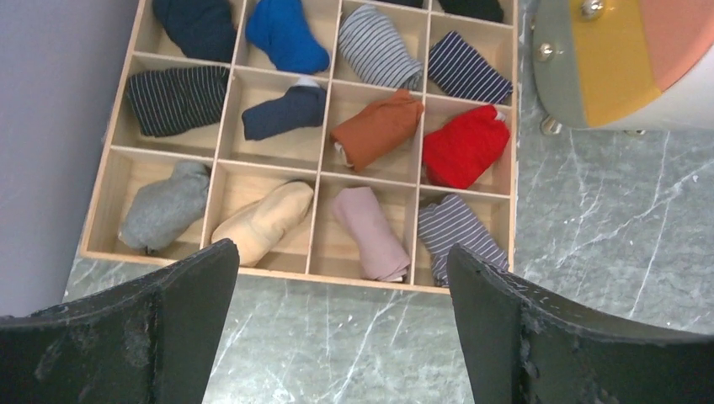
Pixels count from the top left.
Depth to the spot at <512, 78>, please.
43.7 centimetres.

Less than 59 centimetres from the camera: is that where the spot at <68, 63> is?
Yes.

What's the depth of the spot at <567, 53> in this frame?
40.9 centimetres.

Depth of the spot at <460, 252> from the viewer?
13.1 centimetres.

Depth estimate for the spot at <449, 104>, please.
42.7 centimetres.

How much distance lies between the spot at <449, 104> and the spot at <68, 63>, point to point?
41.5 centimetres.

Tell me how far into the scene the spot at <423, 93> sits, measured from the camera.
41.9 centimetres.

